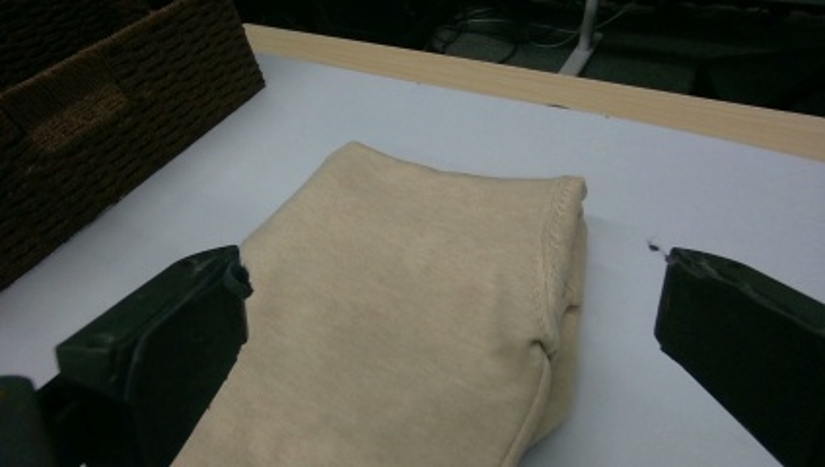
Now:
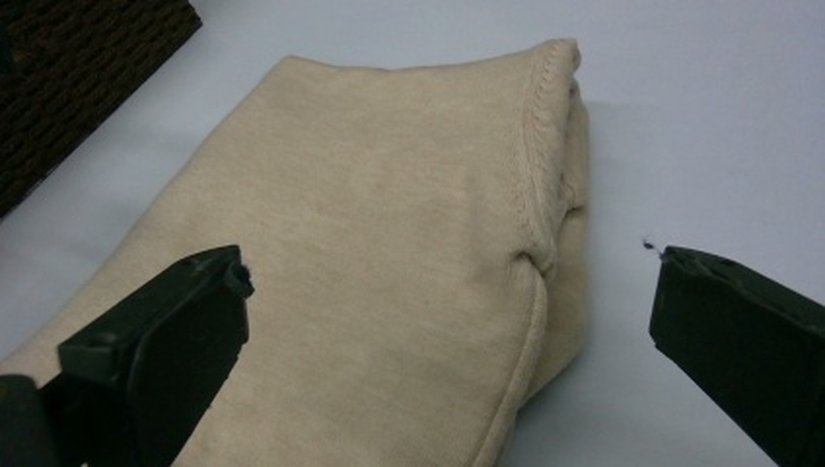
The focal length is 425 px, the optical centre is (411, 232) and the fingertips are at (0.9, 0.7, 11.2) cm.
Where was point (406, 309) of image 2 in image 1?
[443, 368]
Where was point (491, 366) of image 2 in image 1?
[505, 420]
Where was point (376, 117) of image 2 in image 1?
[426, 210]
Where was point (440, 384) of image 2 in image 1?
[467, 428]
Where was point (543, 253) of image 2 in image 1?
[551, 342]
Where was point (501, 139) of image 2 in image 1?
[524, 248]
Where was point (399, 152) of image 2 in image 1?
[444, 243]
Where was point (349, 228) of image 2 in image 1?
[402, 299]
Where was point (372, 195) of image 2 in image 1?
[421, 275]
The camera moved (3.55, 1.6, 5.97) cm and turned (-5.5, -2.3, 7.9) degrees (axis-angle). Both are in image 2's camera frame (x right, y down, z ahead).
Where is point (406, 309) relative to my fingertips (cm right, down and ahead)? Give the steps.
Match in image 1: (443, 368)
Lens distortion: small
With the camera's turn undone = (443, 368) rotated by (5.5, 2.3, -7.9) degrees = (474, 318)
Shift in x = 474 - 406 = 68 px
Pixels from centre = 474 - 411 = 63 px
Depth = (focal length * move right - pixels from centre * move ahead) / shift = (425 * 3.55 - 63 * 5.97) / 68 = (1508.75 - 376.11) / 68 = 1132.64 / 68 = 16.7 cm
Right of the camera = (x - centre x) * depth / focal length = (406 - 411) * 16.7 / 425 = -0.2 cm
Down from the camera = (y - centre y) * depth / focal length = (309 - 232) * 16.7 / 425 = 3.0 cm
Offset = (right, down, depth) - fingertips = (-0.2, 3.0, 16.7) - (0.9, 0.7, 11.2) = (-1.1, 2.3, 5.5) cm
If I closed now, would that point be between the fingertips? no
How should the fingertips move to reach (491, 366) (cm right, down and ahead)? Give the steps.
Match in image 1: (505, 420)
Lens distortion: small
With the camera's turn undone = (505, 420) rotated by (5.5, 2.3, -7.9) degrees = (541, 360)
Shift in x = 541 - 491 = 50 px
Pixels from centre = 541 - 411 = 130 px
Depth = (focal length * move right - pixels from centre * move ahead) / shift = (425 * 3.55 - 130 * 5.97) / 50 = (1508.75 - 776.1) / 50 = 732.65 / 50 = 14.7 cm
Right of the camera = (x - centre x) * depth / focal length = (491 - 411) * 14.7 / 425 = 2.8 cm
Down from the camera = (y - centre y) * depth / focal length = (366 - 232) * 14.7 / 425 = 4.6 cm
Offset = (right, down, depth) - fingertips = (2.8, 4.6, 14.7) - (0.9, 0.7, 11.2) = (1.9, 3.9, 3.5) cm
If I closed now, would that point be between the fingertips? no
